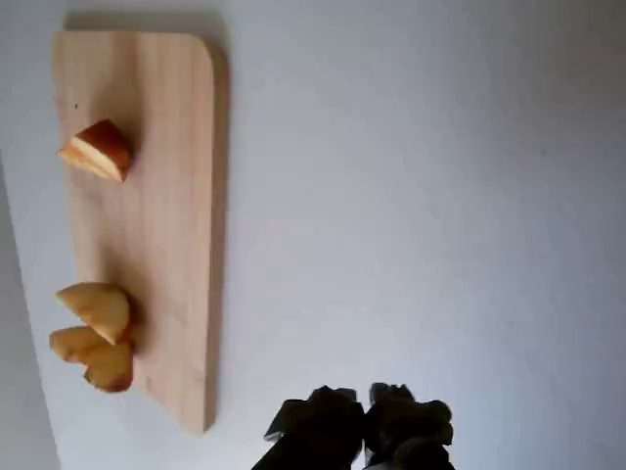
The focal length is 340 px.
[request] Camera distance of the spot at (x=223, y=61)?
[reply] 14.2 cm.
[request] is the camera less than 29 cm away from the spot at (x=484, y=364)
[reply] Yep.
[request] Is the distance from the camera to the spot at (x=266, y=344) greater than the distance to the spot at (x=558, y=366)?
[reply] Yep.
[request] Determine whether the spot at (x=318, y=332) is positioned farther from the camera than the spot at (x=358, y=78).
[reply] Yep.
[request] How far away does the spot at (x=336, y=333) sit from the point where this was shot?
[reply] 15.4 cm.
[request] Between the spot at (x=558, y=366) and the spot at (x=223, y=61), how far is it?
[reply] 16.7 cm.
